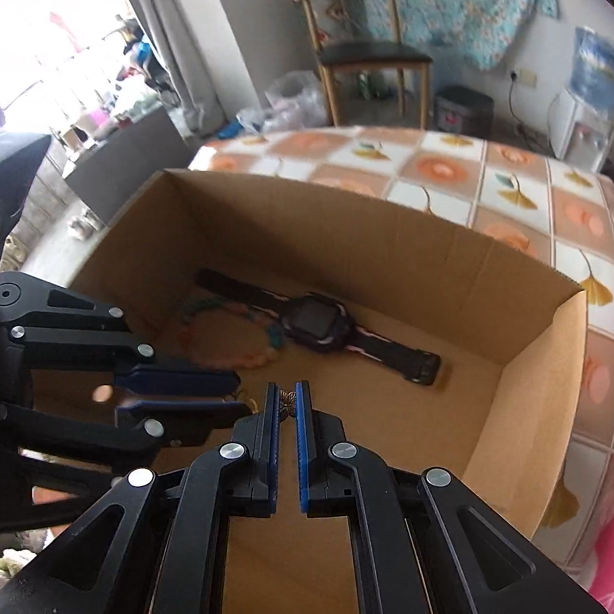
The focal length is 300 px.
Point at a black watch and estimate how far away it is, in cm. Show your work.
Pixel: (317, 321)
Endpoints: (306, 346), (328, 297)
Apparent span = sqrt((328 - 306)^2 + (346 - 297)^2) = 54 px
Actual span: about 4.0 cm
Depth = focal length * actual span / apparent span = 300 * 4.0 / 54 = 22.2 cm
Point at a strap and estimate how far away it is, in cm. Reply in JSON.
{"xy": [215, 282], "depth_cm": 27.4}
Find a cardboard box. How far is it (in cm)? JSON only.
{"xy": [425, 282], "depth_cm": 16.6}
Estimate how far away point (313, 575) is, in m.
0.149
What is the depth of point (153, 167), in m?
1.111
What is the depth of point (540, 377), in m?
0.113
